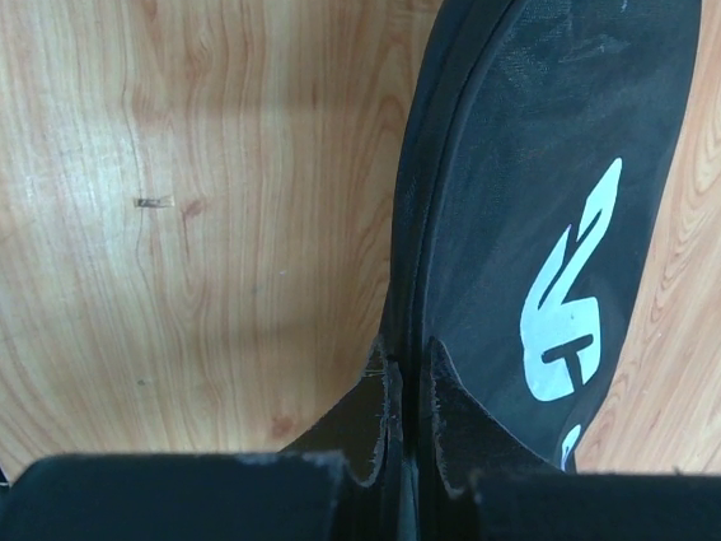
Guess how far the surface at [687, 330] is from the lens.

396 mm

Guess how far the surface at [450, 82] is from the lens.

123 mm

Guess how far the surface at [408, 289] is from the lens.

125 mm

Guess how far the surface at [349, 189] is from the lens.

227 mm

Guess how far the surface at [300, 192] is from the lens.

221 mm

Guess how far the surface at [543, 93] is from the lens.

166 mm

